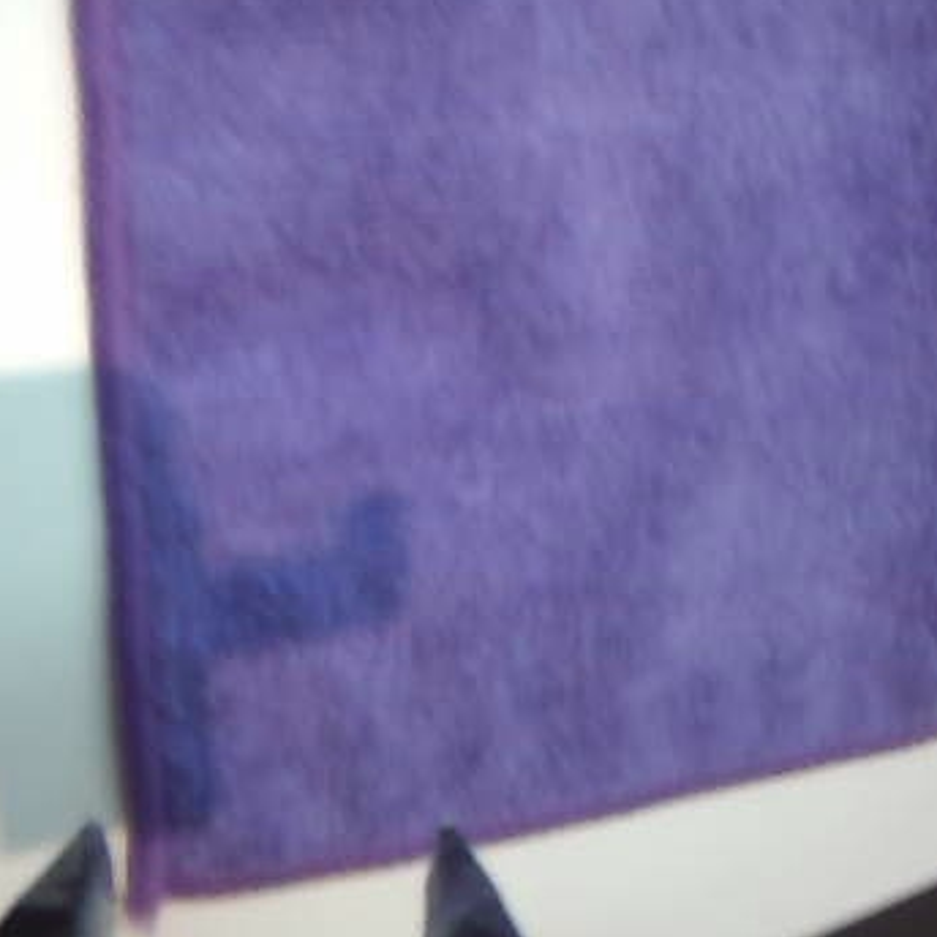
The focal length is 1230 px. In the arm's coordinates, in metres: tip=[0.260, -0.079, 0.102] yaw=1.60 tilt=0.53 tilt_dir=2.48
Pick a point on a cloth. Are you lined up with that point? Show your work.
Cloth: pixel (668, 156)
Going straight down, the gripper lands at: (120, 599)
Offset right in the image ≈ 0.081 m
Offset up in the image ≈ 0.063 m
Image right, in the arm's axes = (cos(yaw), sin(yaw)) = (cos(1.60), sin(1.60)) = (-0.029, 1.000)
Image up, in the arm's axes = (-sin(yaw), cos(yaw)) = (-1.000, -0.029)
Move = offset right * image right + offset up * image up = 0.081 * (-0.029, 1.000) + 0.063 * (-1.000, -0.029) = (-0.065, 0.079) m
New position = tip + move = (0.260, -0.079) + (-0.065, 0.079) = (0.195, 0.000) m
Distance to move = sqrt((-0.065)^2 + 0.079^2) = 0.102 m
Lined up (within 0.02 m)? 0.102 >= 0.02, so no
